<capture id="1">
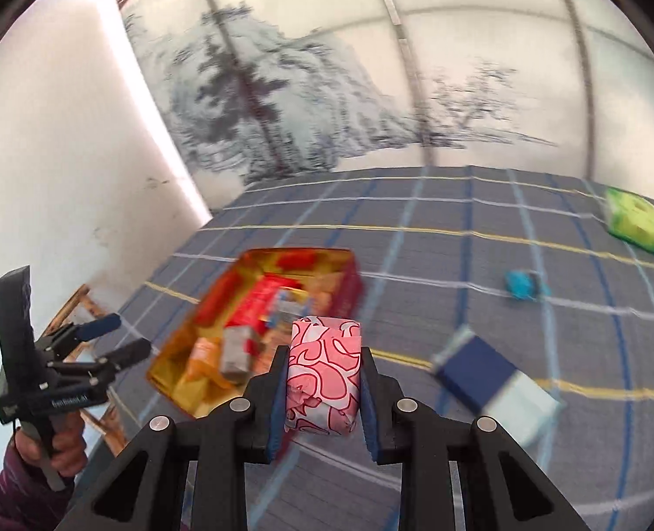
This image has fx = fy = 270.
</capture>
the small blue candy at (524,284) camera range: 22.7 centimetres
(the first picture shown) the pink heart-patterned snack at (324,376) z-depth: 10.0 centimetres
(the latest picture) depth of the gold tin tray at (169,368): 27.0 centimetres
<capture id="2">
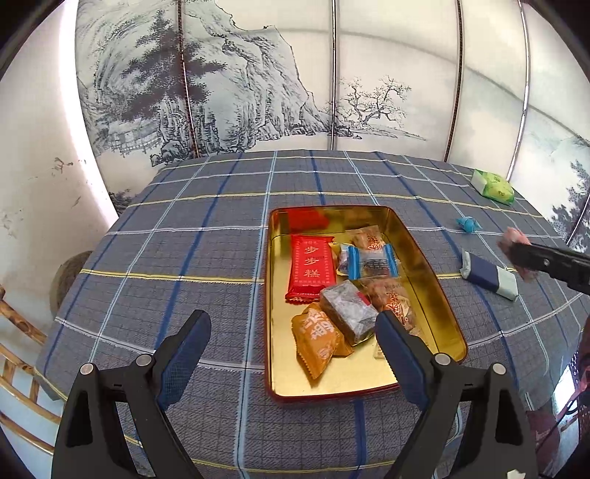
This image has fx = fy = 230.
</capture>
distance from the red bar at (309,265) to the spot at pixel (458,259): 24.3 centimetres
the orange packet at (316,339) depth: 17.9 centimetres
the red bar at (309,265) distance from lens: 27.3 centimetres
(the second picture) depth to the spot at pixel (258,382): 18.3 centimetres
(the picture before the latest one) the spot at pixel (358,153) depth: 77.2 centimetres
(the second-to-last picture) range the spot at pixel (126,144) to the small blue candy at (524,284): 134.5 centimetres
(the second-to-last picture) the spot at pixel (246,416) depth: 6.9 centimetres
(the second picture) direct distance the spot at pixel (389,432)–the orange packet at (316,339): 11.6 centimetres
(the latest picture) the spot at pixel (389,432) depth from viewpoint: 13.9 centimetres
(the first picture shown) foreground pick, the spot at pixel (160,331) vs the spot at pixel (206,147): the spot at pixel (160,331)
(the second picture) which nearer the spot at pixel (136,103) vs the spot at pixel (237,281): the spot at pixel (237,281)
